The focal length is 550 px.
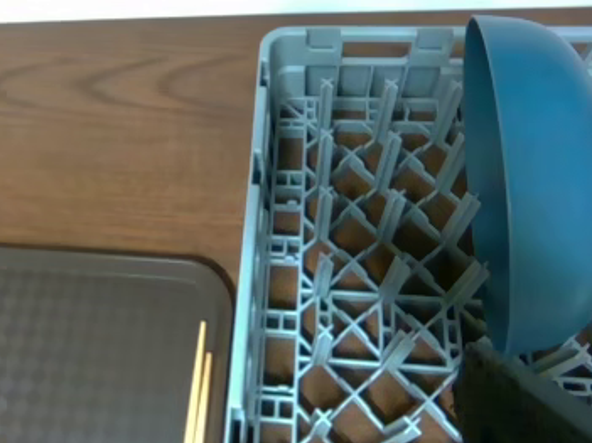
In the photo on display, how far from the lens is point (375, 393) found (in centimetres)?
43.7

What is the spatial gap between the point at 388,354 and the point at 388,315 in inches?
1.22

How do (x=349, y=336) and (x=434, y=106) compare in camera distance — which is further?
(x=434, y=106)

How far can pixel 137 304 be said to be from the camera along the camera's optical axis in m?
0.466

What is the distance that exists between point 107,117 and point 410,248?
334 millimetres

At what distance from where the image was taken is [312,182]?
0.515 m

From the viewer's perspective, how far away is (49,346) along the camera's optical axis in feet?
1.470

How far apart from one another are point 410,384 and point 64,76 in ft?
1.557

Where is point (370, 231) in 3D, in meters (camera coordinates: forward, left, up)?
(0.494, -0.063, -0.008)

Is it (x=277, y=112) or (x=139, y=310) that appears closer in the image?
(x=139, y=310)

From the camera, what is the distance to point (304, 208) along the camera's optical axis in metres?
0.498

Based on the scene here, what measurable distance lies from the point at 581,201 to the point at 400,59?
293 millimetres

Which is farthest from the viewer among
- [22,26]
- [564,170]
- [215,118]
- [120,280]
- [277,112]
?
[22,26]

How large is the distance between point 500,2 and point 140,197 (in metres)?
0.445

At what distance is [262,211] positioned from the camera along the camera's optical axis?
0.429 m

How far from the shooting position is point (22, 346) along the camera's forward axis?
0.447 m

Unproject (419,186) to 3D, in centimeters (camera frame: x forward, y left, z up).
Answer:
(51.5, -10.9, 3.3)

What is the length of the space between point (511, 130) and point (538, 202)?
0.110 ft

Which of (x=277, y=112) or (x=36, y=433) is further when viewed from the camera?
(x=277, y=112)

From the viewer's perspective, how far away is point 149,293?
47.1 centimetres

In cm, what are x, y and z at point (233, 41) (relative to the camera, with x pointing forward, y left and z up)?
(61.0, 7.1, 20.5)

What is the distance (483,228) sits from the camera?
0.408 m

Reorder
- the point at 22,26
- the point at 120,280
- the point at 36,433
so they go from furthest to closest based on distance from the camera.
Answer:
the point at 22,26 > the point at 120,280 > the point at 36,433
